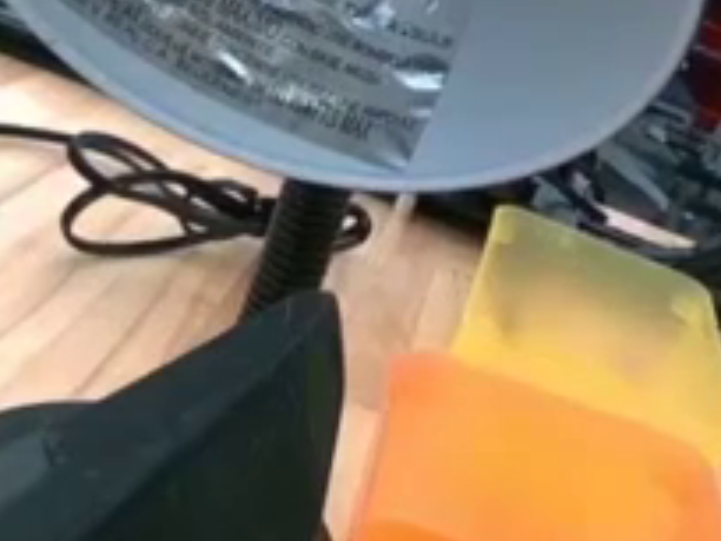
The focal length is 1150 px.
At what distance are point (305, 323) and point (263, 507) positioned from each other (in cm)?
1.6

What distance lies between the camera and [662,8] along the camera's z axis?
0.191 meters

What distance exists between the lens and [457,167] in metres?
0.240

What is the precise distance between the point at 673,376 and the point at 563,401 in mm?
127

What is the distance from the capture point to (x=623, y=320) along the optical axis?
0.586 meters

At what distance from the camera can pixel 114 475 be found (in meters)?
0.075

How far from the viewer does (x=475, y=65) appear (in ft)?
0.799

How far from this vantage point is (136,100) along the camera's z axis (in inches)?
9.74

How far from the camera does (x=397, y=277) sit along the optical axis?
2.178 feet

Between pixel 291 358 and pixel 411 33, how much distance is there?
171 mm

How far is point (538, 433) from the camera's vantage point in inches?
17.21

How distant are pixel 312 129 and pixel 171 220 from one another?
381mm

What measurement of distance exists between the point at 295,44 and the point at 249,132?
2.3 cm

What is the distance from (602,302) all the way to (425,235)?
0.545ft

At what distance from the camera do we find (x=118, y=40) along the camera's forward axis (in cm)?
24.5

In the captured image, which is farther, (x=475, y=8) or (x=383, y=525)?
(x=383, y=525)

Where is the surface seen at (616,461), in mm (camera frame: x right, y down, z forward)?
(98, 73, 437)

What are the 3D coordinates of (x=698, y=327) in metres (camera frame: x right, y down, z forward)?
(0.175, 0.030, 0.581)

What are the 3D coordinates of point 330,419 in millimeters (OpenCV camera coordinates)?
(-2, 13, 107)
